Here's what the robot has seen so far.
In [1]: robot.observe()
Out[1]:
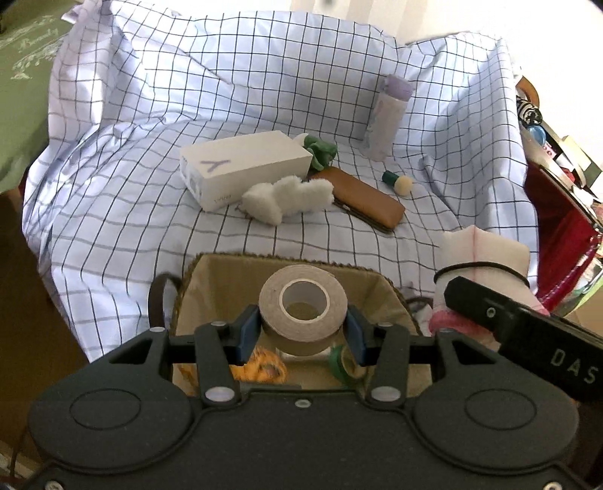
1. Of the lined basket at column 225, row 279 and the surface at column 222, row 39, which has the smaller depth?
lined basket at column 225, row 279
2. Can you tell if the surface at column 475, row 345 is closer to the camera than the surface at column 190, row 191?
yes
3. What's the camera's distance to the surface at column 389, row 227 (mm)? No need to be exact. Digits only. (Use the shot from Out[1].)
391
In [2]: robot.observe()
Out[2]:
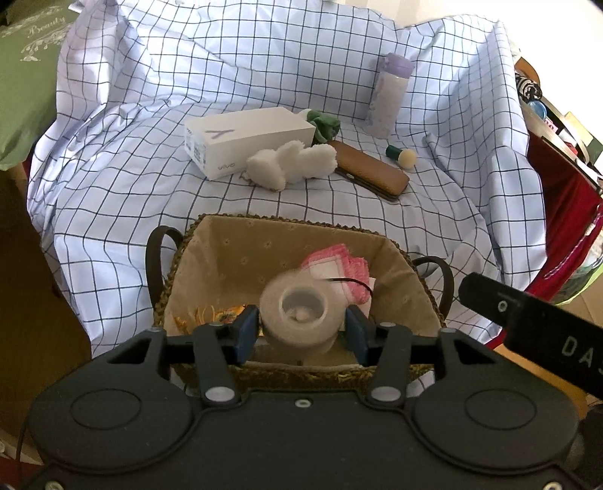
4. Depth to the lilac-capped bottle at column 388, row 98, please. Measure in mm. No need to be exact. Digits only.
491
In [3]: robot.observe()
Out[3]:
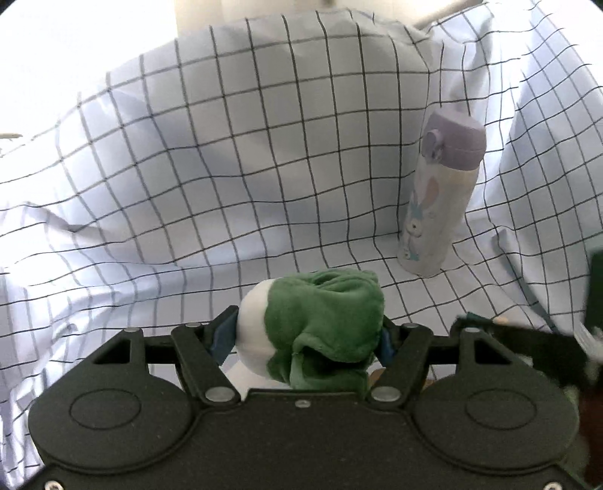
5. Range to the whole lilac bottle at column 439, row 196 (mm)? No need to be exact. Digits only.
245
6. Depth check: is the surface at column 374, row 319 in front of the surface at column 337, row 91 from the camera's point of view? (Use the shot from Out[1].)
yes
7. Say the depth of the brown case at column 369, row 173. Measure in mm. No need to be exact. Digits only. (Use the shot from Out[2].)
397
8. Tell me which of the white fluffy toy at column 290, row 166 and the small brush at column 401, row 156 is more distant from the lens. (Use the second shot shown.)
small brush
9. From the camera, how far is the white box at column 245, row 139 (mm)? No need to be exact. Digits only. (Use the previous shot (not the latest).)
342
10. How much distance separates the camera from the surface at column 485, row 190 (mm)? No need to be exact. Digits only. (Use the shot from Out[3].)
325
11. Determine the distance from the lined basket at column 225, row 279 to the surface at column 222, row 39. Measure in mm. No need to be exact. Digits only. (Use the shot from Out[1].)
466
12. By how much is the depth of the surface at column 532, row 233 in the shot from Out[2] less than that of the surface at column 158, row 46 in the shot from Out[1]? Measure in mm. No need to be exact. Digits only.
66
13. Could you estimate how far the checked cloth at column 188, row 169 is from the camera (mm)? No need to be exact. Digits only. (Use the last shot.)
263
